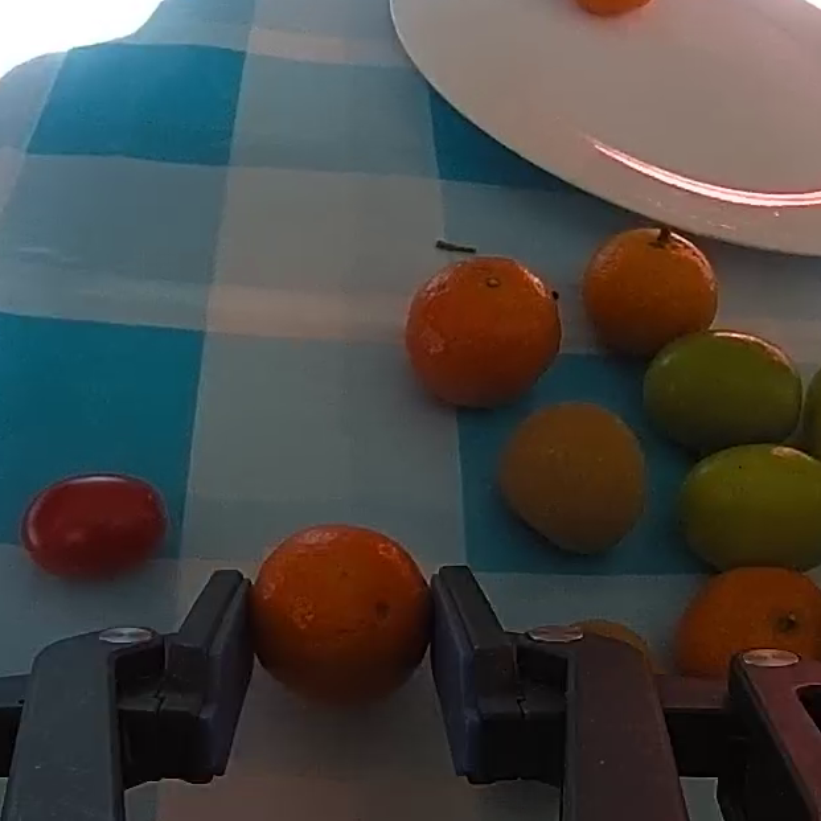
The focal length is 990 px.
Q: If you had to point to where the small round orange fruit at column 747, row 608 isn't, would you point left or right of centre?
A: Left
Q: Rotating the image by a half turn, which half holds the white plate at column 747, row 113, right or left?
A: Left
Q: An instruction says 'move ___ from the shiny red tomato at column 94, row 525 to reach the small round orange fruit at column 747, row 608' in the camera's view. Which word would make it wrong, left or right?
A: Left
Q: Want the shiny red tomato at column 94, row 525 closer to the image centre? Push it from which side, right or left?
A: Left
Q: With the camera turning leftward, would whatever is at the centre of the current view leave the shot later or earlier than the white plate at column 747, row 113?
A: Later
